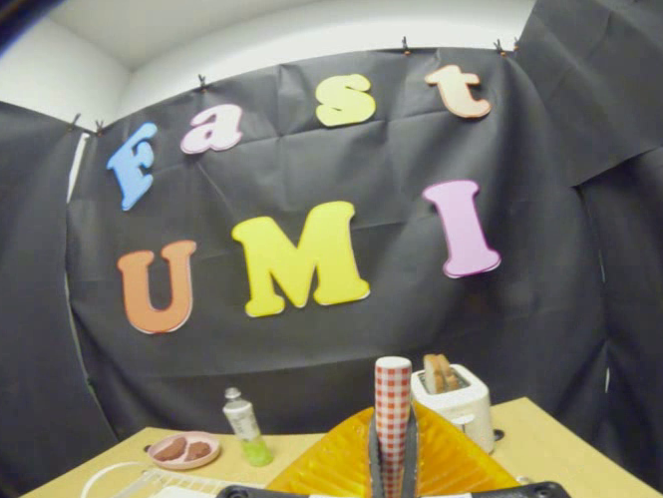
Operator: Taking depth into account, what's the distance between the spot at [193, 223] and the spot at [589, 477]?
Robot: ~116.0 cm.
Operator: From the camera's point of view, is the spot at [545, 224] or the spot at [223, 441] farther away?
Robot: The spot at [545, 224].
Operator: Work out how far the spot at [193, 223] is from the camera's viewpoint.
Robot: ~92.4 cm.
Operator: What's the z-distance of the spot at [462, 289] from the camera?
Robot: ~81.4 cm.
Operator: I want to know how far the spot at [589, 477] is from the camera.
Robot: ~22.9 cm.
